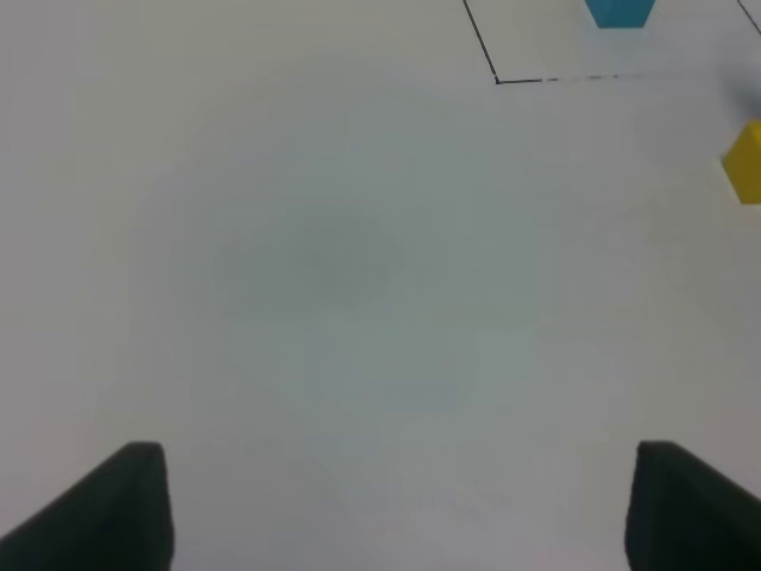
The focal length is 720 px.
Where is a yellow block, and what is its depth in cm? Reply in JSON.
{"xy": [743, 159], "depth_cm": 46.7}
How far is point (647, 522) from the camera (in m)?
0.110
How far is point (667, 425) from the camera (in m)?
0.383
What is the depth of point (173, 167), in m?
0.456
